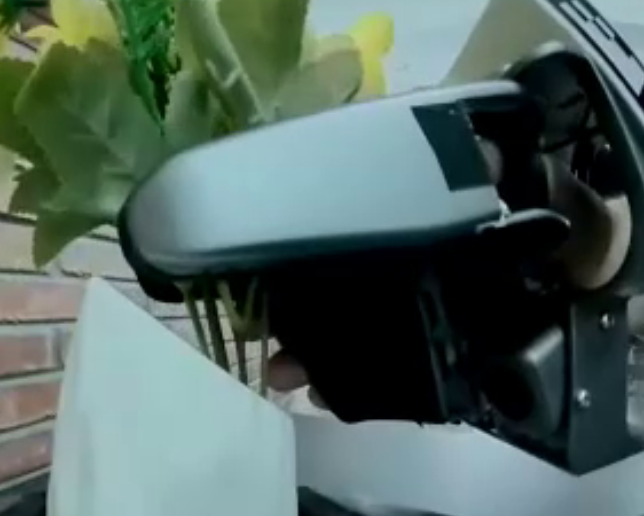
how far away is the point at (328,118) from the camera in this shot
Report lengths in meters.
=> 0.064m.
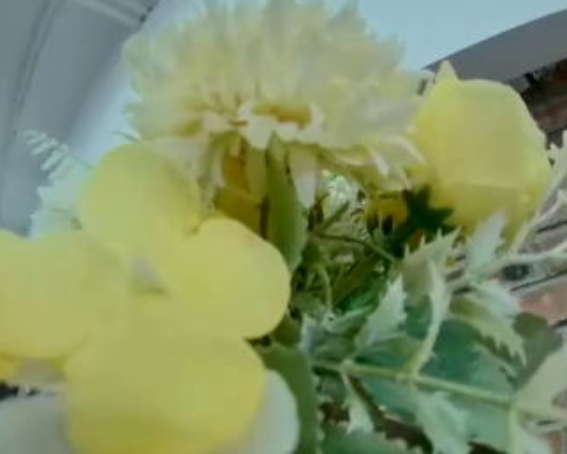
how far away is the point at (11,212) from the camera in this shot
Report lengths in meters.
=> 2.455m.
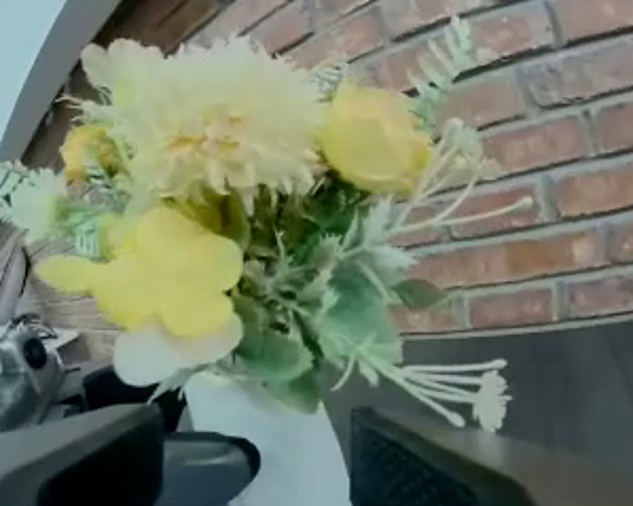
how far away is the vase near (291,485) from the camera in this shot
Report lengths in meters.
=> 0.153m.
